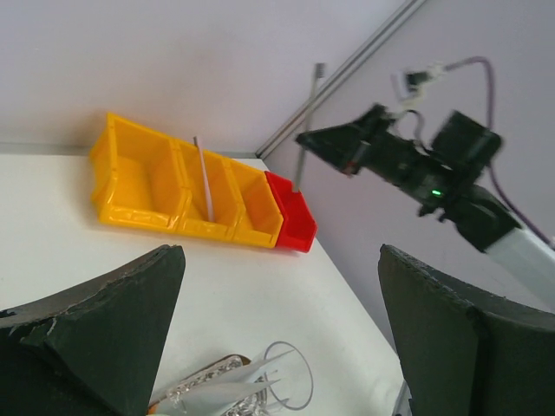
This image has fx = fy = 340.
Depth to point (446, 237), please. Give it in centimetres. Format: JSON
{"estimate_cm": 83.6}
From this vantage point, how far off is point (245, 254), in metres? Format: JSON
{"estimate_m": 0.700}
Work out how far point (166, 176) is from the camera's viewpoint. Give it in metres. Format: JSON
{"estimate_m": 0.590}
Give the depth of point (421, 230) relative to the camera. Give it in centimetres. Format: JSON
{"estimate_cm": 86.4}
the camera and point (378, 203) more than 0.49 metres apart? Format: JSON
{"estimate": true}
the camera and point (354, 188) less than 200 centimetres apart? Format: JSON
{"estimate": true}
